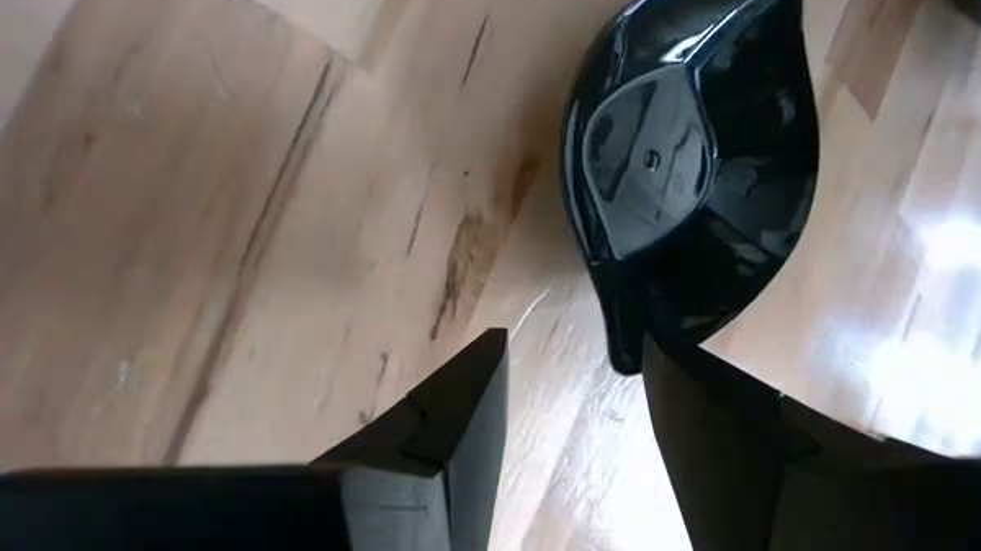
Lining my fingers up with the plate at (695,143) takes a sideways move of 3 cm to the right.
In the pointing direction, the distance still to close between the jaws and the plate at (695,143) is 4 cm.
